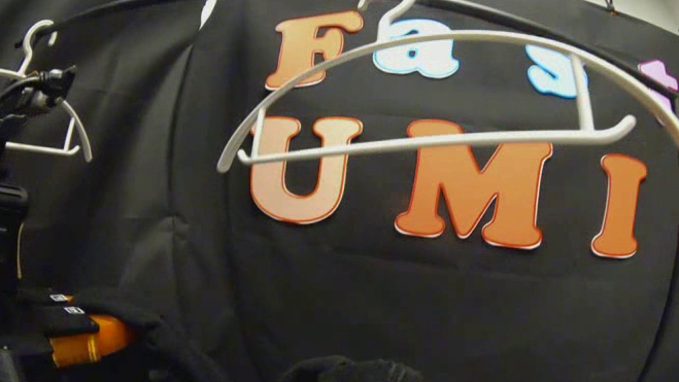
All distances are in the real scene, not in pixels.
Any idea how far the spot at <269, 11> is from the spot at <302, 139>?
Roughly 23.2 in.
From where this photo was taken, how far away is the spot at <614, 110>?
Roughly 26.0 in.
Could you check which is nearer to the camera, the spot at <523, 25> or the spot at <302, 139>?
The spot at <523, 25>.
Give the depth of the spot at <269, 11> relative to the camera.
Roughly 39.3 in.
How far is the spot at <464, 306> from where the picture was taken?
Roughly 28.3 in.
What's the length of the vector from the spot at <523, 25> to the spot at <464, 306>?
Roughly 27.7 in.
